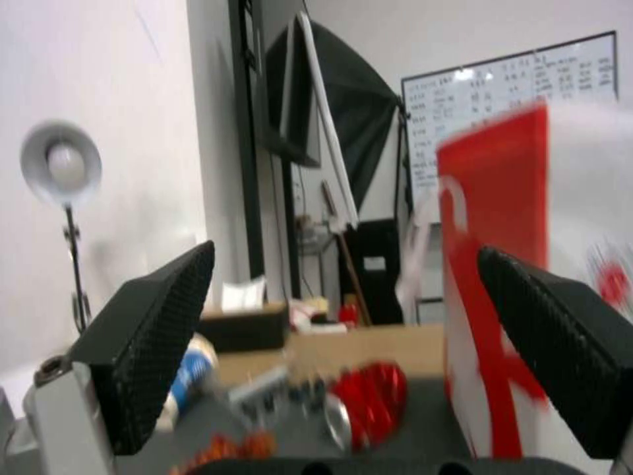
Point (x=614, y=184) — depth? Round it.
21 centimetres

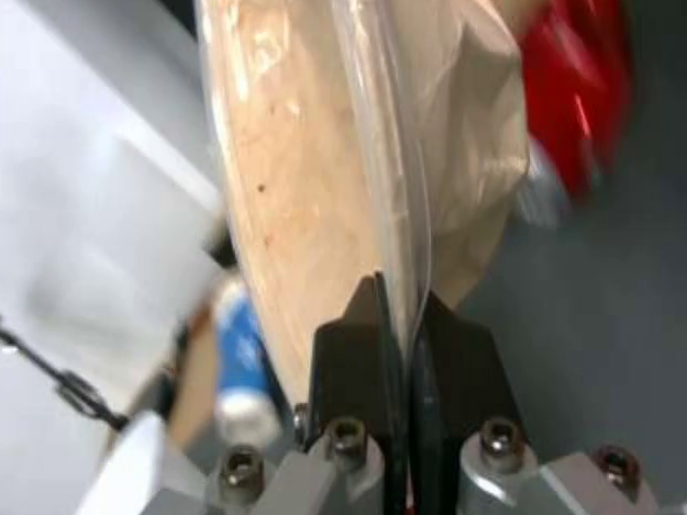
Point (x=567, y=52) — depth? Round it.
35 centimetres

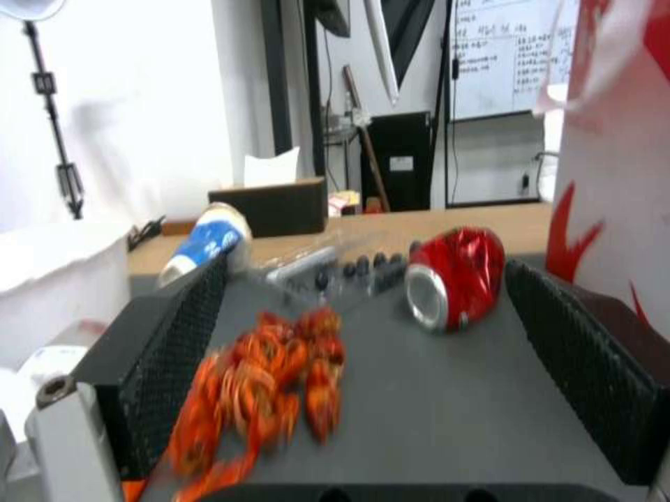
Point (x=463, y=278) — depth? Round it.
36 centimetres

